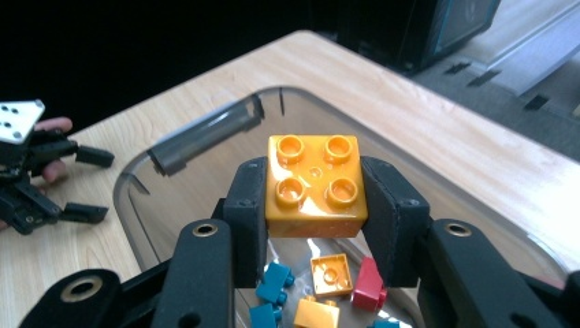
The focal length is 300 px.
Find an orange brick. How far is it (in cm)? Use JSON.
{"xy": [315, 186], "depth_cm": 9.6}
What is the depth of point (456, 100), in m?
1.36
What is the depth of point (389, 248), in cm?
7.7
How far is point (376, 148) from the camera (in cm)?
20.7
